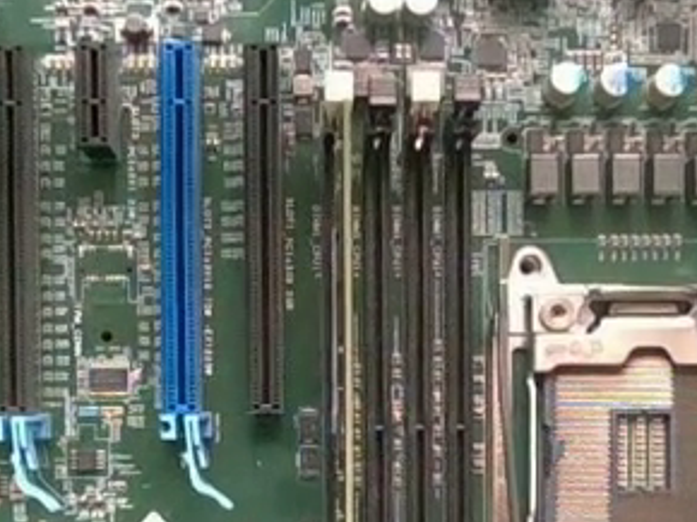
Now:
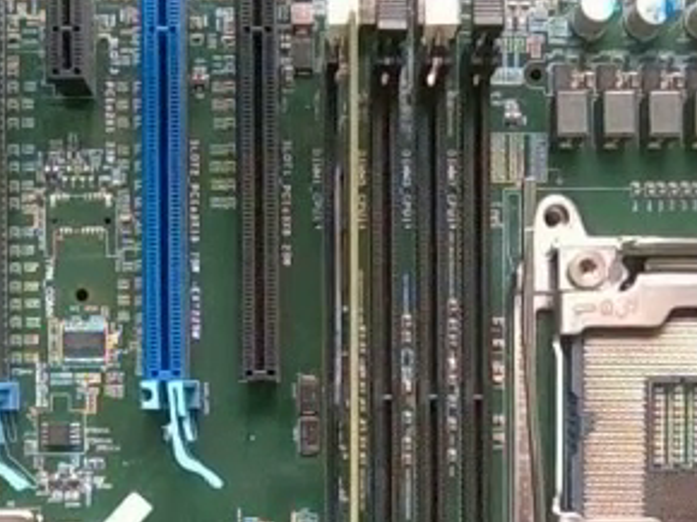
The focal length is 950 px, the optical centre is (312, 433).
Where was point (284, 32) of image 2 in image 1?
[287, 101]
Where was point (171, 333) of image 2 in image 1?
[187, 370]
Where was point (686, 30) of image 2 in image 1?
[646, 99]
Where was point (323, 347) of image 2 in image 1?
[322, 383]
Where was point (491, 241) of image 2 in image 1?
[472, 288]
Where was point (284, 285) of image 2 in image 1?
[287, 327]
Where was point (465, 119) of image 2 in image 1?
[448, 179]
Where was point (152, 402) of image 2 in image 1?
[170, 434]
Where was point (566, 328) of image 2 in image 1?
[538, 366]
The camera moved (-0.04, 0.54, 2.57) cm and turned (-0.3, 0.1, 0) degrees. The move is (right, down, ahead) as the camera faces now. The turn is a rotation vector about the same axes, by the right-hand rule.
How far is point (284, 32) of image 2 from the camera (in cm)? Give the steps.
Match in image 1: (287, 101)
Lens distortion: small
Corrected for the turn = (287, 101) rotated by (0.3, -0.1, 0) degrees = (285, 95)
Disparity in y = 95 − 32 = 63 px
Pixels from centre = 95 − 433 = -338 px
Depth = (focal length × move down − pixels from centre × move ahead) ÷ disparity = (950 × 0.54 − (-338) × 2.57) ÷ 63 = (513 − (-868.66)) ÷ 63 = 1381.66 ÷ 63 = 21.9 cm
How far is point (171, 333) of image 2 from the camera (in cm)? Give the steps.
Match in image 1: (187, 370)
Lens distortion: small
Corrected for the turn = (187, 370) rotated by (0.3, -0.1, 0) degrees = (185, 365)
Disparity in y = 365 − 333 = 32 px
Pixels from centre = 365 − 433 = -68 px
Depth = (focal length × move down − pixels from centre × move ahead) ÷ disparity = (950 × 0.54 − (-68) × 2.57) ÷ 32 = (513 − (-174.76)) ÷ 32 = 687.76 ÷ 32 = 21.5 cm
